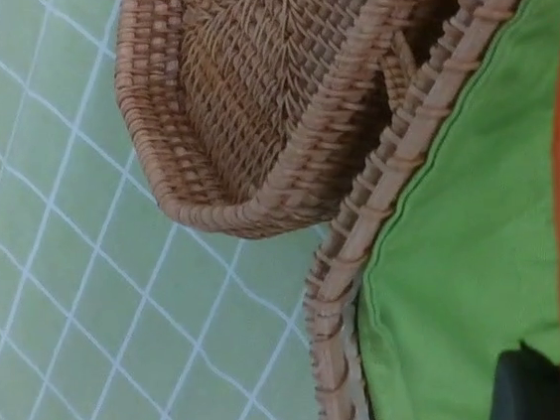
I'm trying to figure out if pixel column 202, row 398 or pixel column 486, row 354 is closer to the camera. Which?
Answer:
It looks like pixel column 486, row 354 is nearer.
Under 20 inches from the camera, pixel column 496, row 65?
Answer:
Yes
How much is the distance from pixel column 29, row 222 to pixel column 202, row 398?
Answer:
It comes to 6.0 inches.
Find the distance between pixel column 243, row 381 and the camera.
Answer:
Depth: 16.5 inches.
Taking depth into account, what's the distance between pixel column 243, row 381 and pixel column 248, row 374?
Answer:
Close to 0.2 inches.
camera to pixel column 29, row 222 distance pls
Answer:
20.1 inches from the camera.
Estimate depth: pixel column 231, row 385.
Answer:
Somewhere near 16.7 inches.
